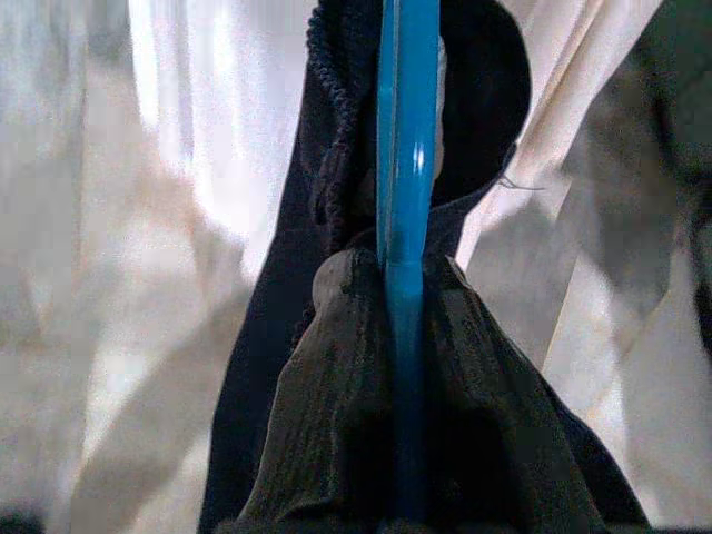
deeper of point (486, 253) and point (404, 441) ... Point (486, 253).
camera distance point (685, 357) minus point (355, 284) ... 74 cm.
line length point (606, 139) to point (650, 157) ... 10 cm.
